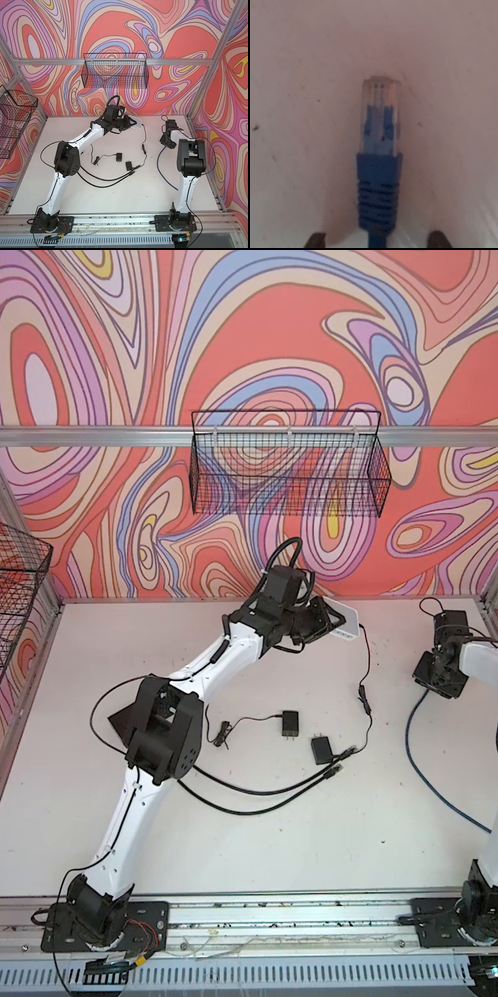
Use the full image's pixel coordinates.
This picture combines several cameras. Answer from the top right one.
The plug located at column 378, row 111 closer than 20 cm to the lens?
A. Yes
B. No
A.
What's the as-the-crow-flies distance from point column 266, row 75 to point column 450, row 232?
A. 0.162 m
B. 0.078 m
B.
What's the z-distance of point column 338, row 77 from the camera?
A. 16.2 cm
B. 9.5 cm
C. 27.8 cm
B.
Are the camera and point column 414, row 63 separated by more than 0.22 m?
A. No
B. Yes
A.
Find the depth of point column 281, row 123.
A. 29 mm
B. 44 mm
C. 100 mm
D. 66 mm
C.
